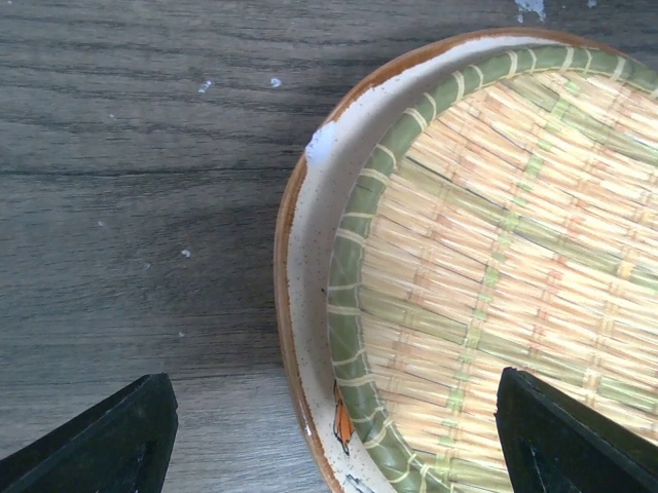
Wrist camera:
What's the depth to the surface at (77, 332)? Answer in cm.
The estimated depth of the surface at (77, 332) from the camera is 14 cm.
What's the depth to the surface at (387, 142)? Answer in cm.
The estimated depth of the surface at (387, 142) from the camera is 13 cm.
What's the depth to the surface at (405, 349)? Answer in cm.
The estimated depth of the surface at (405, 349) from the camera is 14 cm.
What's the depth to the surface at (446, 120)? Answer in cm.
The estimated depth of the surface at (446, 120) from the camera is 14 cm.
